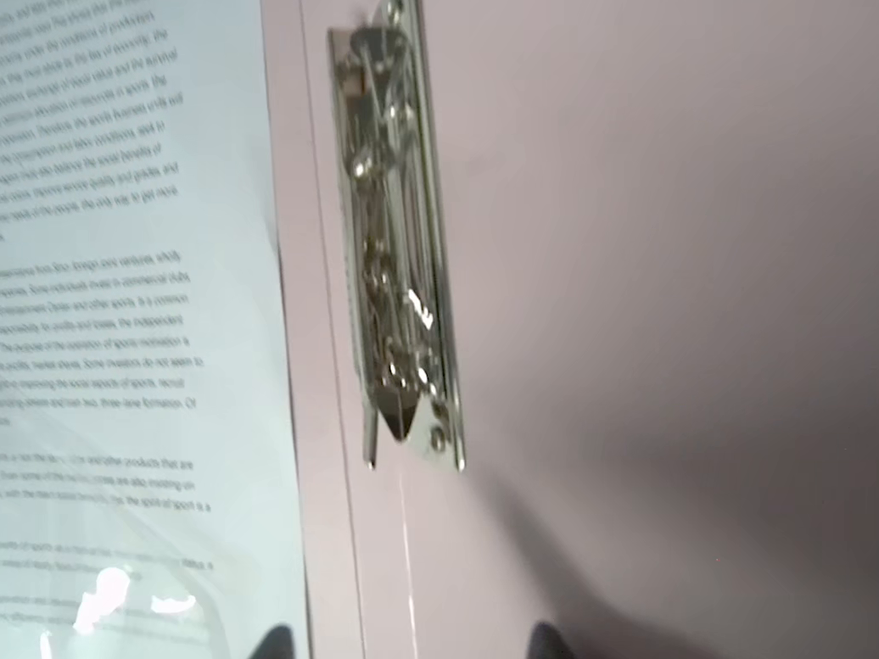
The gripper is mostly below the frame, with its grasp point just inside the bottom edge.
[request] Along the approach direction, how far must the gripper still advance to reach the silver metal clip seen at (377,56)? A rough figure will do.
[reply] 8 centimeters
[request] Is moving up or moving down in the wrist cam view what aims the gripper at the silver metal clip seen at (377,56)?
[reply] Up
